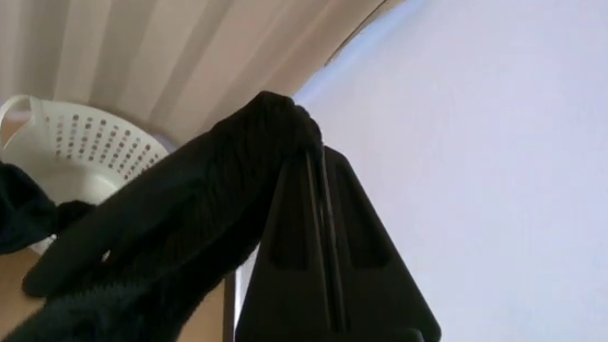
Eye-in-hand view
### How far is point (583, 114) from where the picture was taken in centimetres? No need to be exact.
Approx. 54 cm

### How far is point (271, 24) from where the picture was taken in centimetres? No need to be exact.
Approx. 88 cm

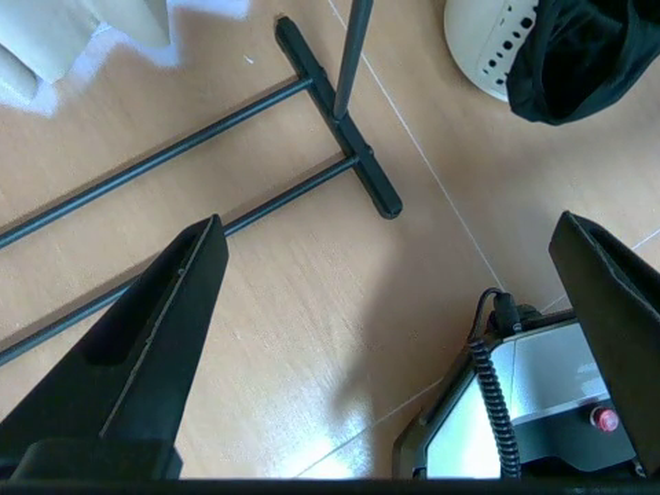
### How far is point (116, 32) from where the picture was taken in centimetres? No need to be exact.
Approx. 80 cm

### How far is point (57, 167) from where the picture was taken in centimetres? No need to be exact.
Approx. 78 cm

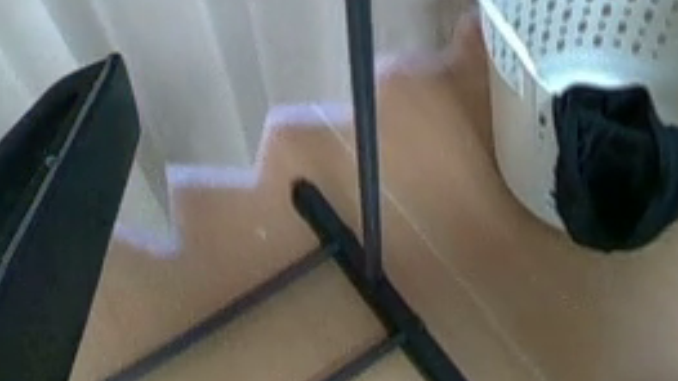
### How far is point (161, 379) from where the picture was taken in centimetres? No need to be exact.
Approx. 115 cm

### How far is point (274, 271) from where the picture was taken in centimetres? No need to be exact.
Approx. 122 cm

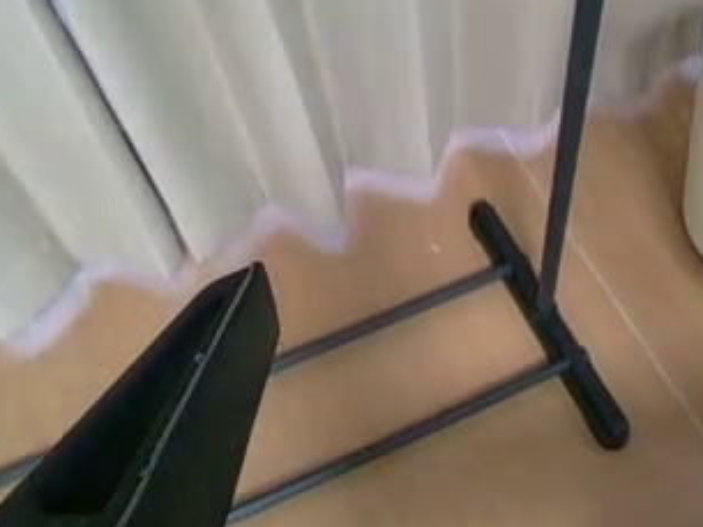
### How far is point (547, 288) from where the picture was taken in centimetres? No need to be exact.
Approx. 91 cm

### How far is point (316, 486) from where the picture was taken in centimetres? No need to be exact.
Approx. 91 cm

